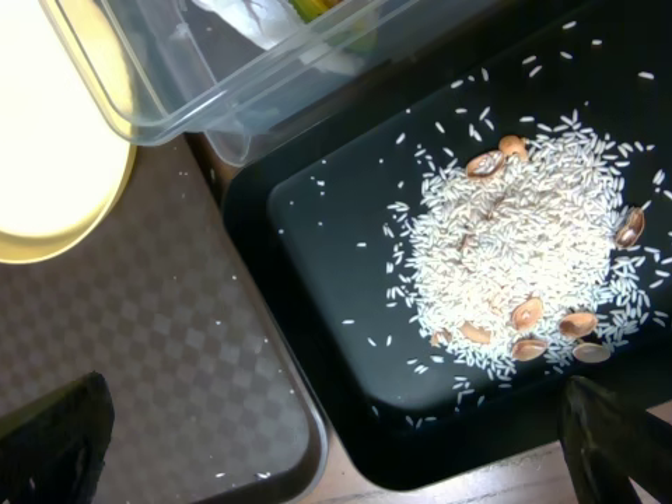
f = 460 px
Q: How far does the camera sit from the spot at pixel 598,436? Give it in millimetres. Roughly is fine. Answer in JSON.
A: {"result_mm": 82}
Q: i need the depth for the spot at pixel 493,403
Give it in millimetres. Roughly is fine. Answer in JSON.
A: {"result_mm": 255}
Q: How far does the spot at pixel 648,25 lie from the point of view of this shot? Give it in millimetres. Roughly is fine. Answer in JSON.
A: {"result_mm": 215}
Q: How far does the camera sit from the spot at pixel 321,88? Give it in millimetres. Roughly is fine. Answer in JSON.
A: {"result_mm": 233}
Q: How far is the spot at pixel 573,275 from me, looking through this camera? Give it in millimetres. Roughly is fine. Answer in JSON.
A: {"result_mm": 237}
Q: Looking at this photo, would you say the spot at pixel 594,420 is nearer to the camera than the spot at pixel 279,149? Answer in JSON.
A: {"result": true}
